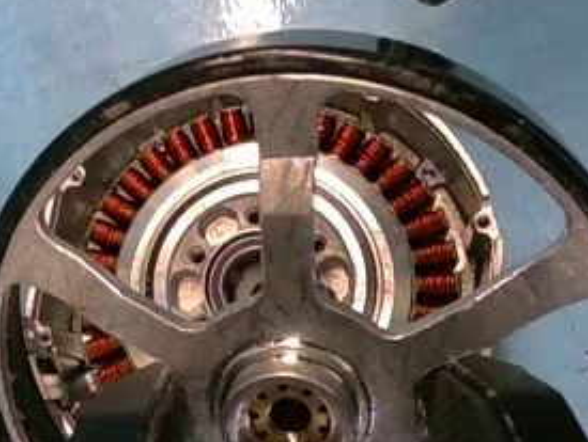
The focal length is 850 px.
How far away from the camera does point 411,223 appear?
0.385 ft

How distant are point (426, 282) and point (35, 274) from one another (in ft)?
0.175

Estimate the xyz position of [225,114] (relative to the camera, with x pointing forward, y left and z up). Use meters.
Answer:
(0.103, 0.008, 0.013)

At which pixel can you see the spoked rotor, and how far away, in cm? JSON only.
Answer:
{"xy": [287, 159], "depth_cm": 9.3}

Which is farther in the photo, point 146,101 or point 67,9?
point 67,9

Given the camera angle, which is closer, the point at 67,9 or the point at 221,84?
the point at 221,84

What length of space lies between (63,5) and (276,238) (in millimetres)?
148

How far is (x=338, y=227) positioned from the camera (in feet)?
0.380

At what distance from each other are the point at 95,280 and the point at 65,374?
2.6 centimetres

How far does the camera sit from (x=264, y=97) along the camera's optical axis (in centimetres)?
9.1

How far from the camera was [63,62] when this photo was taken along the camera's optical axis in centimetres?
21.5

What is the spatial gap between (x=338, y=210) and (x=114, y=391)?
4.3 centimetres

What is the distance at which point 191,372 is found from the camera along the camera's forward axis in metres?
0.098

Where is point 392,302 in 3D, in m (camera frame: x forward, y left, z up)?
(0.117, -0.013, -0.011)

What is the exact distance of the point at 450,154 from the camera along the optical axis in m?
0.118

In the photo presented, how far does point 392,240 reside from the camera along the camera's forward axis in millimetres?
117

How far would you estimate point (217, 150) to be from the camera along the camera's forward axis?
0.346 ft
